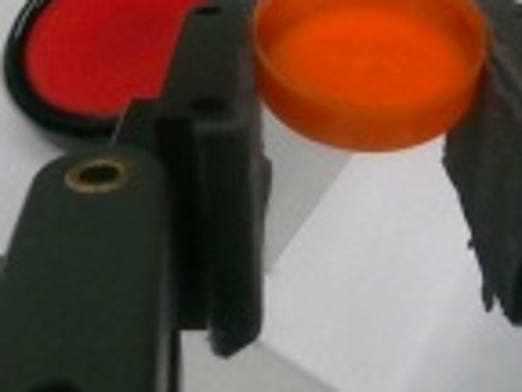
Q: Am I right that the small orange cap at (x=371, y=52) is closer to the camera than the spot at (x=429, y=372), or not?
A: Yes
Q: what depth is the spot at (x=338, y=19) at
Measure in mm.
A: Roughly 87 millimeters from the viewpoint.
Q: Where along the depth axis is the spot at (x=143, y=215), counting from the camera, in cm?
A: Its depth is about 6.8 centimeters.
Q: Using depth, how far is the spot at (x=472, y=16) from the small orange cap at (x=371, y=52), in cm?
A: 1.3 centimeters
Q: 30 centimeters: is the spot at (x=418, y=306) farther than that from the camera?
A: No
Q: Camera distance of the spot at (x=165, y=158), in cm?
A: Around 7.7 centimeters.
